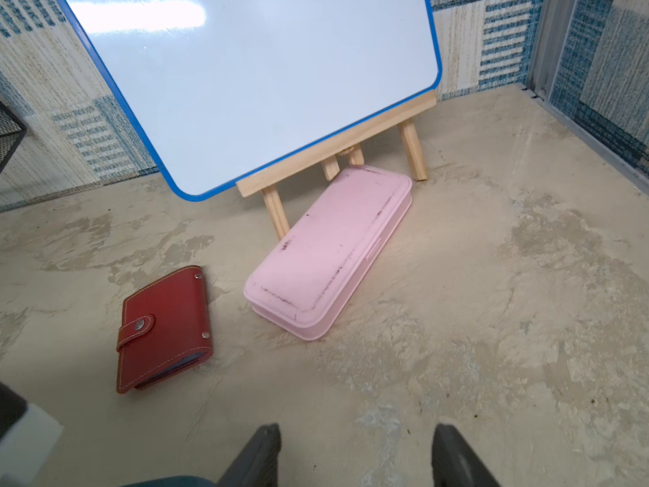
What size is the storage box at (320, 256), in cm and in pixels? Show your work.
True size ≈ 19.8 cm
Edge pixels: (275, 323), (380, 169)
Apparent size = sqrt((380 - 275)^2 + (323 - 169)^2) = 186 px
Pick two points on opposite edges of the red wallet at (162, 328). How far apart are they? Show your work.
True size ≈ 8.6 cm
Edge pixels: (118, 334), (209, 323)
Apparent size = sqrt((209 - 118)^2 + (334 - 323)^2) = 92 px
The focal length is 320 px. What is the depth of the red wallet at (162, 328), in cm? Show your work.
Distance from the camera = focal length * true size / apparent size = 320 * 8.6 / 92 = 29.9 cm
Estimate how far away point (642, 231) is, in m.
0.295
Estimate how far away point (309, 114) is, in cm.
30.5
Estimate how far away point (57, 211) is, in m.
0.490
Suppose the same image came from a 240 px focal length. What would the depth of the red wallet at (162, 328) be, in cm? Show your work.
Distance from the camera = focal length * true size / apparent size = 240 * 8.6 / 92 = 22.4 cm
